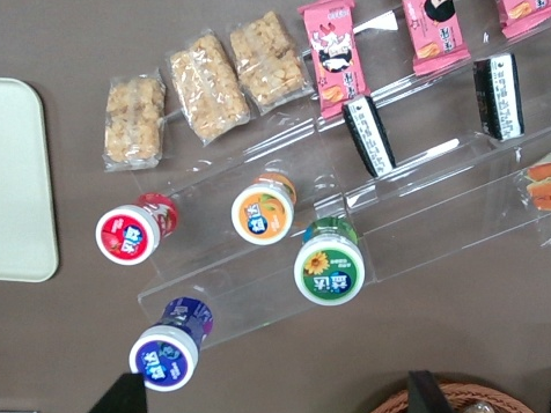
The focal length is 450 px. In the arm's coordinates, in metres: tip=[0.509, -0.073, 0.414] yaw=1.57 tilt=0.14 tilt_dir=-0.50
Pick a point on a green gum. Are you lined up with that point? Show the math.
Green gum: pixel (329, 266)
Spot straight below the gripper: (324, 184)
Offset right in the image ~ 0.011 m
Offset up in the image ~ -0.029 m
Image right, in the arm's axes = (cos(yaw), sin(yaw)) = (cos(1.57), sin(1.57)) = (0.001, 1.000)
Image up, in the arm's axes = (-sin(yaw), cos(yaw)) = (-1.000, 0.001)
Move = offset right * image right + offset up * image up = 0.011 * (0.001, 1.000) + (-0.029) * (-1.000, 0.001) = (0.029, 0.011) m
Goal = tip + move = (0.509, -0.073) + (0.029, 0.011) = (0.538, -0.062) m
Distance to move = sqrt(0.029**2 + 0.011**2) = 0.031 m
Lined up (within 0.02 m)? 0.031 >= 0.02, so no
